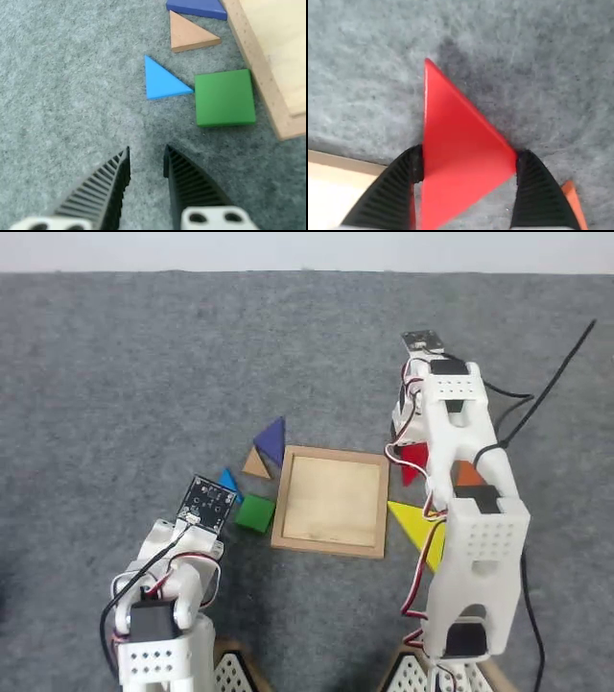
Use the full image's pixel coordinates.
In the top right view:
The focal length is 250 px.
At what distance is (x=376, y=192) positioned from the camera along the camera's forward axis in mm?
91

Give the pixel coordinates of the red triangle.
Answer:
[451, 115]

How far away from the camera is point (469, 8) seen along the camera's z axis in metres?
0.10

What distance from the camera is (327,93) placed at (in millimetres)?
117

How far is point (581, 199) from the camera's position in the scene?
0.13 meters

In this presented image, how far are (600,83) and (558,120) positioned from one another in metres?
0.02

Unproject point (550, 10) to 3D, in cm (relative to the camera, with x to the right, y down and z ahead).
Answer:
(3.5, -4.1, 9.7)

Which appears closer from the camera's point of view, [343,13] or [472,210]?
[343,13]

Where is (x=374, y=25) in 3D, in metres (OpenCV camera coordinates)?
(-0.035, -0.036, 0.104)

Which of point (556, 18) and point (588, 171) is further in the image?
point (588, 171)

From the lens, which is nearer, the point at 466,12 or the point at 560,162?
the point at 466,12

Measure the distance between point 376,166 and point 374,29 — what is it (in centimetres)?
6.5

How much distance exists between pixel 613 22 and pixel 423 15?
7.6 cm

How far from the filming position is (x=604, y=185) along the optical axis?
127 mm

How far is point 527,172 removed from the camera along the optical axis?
0.10m

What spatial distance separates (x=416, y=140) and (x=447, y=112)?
2.8 cm

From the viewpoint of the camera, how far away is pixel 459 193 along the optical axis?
0.12 metres

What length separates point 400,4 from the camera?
0.327ft
